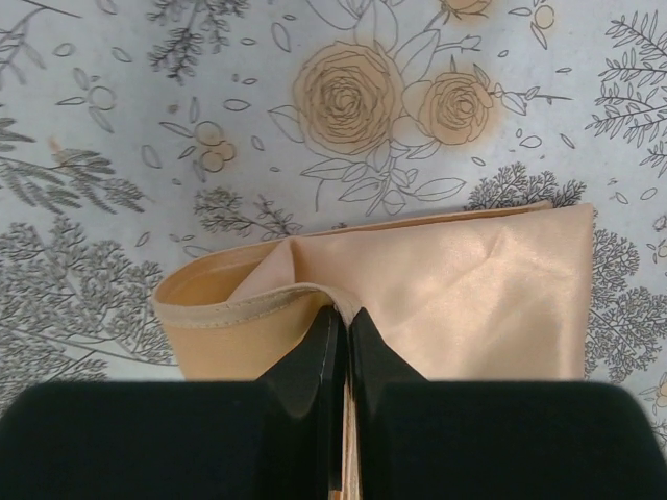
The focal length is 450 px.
Could you work out the distance between point [97, 126] and point [340, 381]? [centimeters]
13.2
Which one is less deep in the scene, point [316, 334] or point [569, 60]?
point [316, 334]
In this picture, how far from the camera is point [156, 164]? [centimeters]
16.5
Measure how far the napkin at [473, 297] and point [316, 334] are from each other. [centimeters]
9.3
Distance, point [32, 194] to point [576, 39]? [centimeters]
20.6
Point [97, 126] closer than 20 cm to the lens? Answer yes or no.
Yes
how far away is the napkin at [473, 297] from the camera in this shot
[centimeters]
18.3
